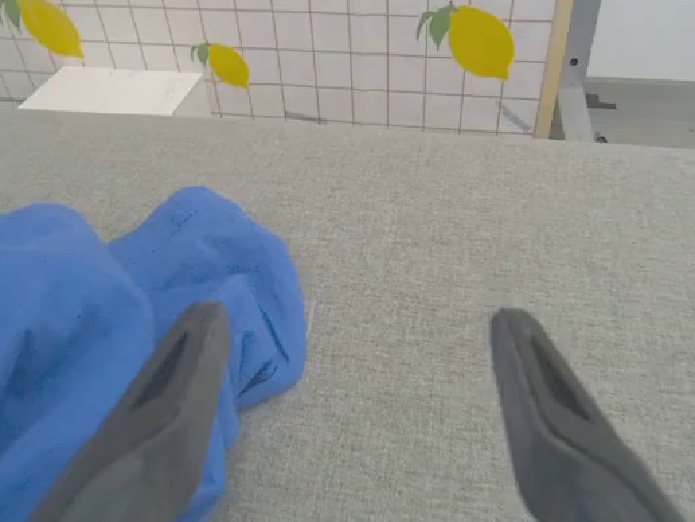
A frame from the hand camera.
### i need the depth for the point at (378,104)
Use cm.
89

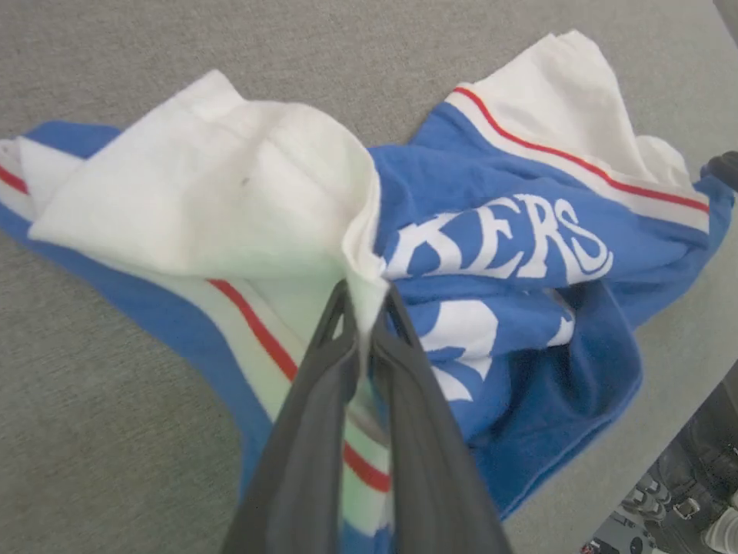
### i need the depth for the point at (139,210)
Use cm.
11

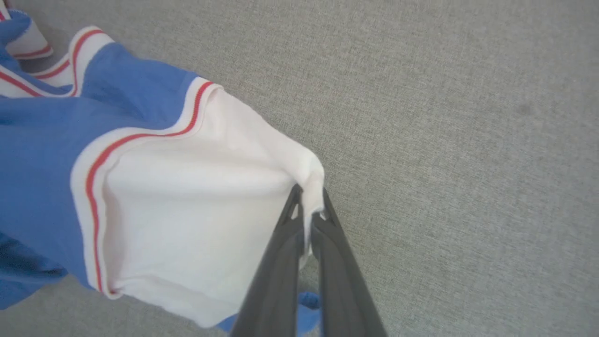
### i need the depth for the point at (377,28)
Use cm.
15

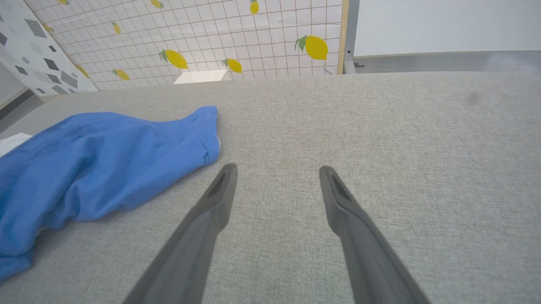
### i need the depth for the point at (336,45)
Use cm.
74

